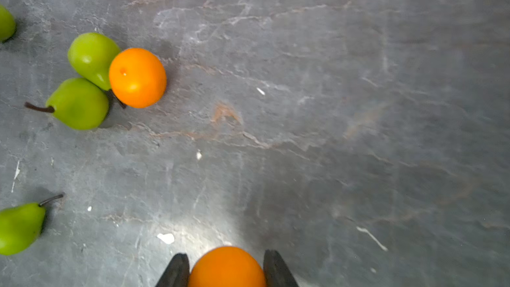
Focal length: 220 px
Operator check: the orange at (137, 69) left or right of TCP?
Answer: left
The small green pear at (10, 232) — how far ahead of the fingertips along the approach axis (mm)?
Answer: 45 millimetres
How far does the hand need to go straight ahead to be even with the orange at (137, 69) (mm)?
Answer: 64 millimetres
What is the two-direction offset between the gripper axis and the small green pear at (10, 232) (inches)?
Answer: 5.6 inches left; 1.3 inches down
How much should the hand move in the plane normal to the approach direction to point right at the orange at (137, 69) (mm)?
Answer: 47 millimetres left; 64 millimetres up
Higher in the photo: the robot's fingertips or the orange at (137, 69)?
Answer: the orange at (137, 69)
